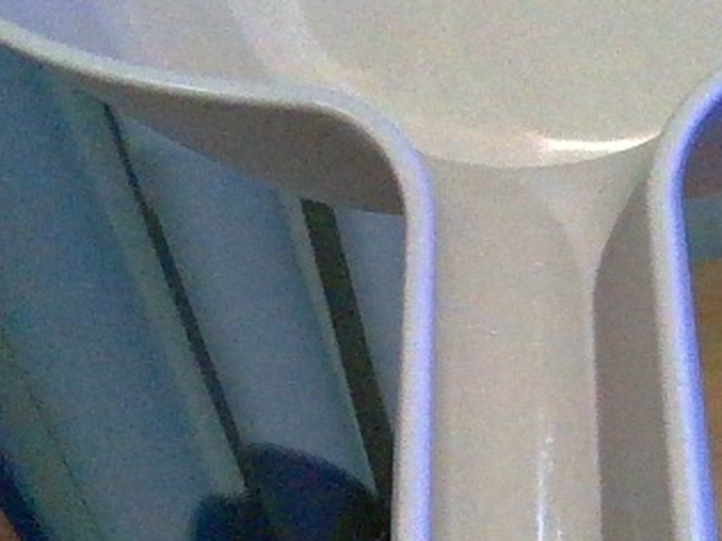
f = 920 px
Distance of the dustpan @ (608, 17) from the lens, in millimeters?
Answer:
177
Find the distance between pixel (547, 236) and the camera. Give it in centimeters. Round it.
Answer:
12
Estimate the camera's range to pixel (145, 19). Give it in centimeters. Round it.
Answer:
20
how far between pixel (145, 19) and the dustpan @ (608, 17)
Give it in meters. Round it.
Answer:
0.09
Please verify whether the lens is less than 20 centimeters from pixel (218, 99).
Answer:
yes
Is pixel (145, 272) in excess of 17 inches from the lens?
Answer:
yes
